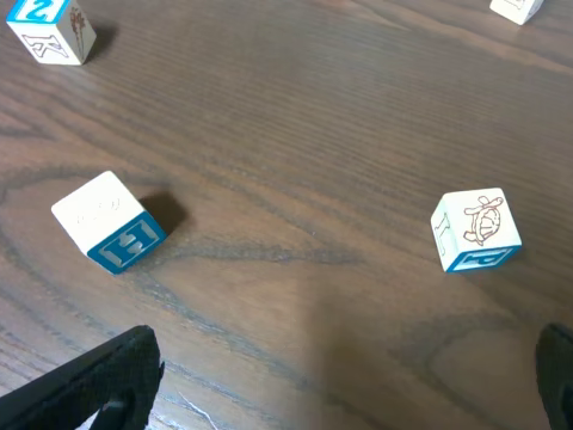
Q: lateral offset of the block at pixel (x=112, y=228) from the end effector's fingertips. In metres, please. 0.099 metres to the left
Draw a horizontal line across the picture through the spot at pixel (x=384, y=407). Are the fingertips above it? yes
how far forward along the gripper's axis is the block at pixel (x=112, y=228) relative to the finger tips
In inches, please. 3.0 inches
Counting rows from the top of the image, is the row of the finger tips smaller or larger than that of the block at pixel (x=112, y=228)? larger
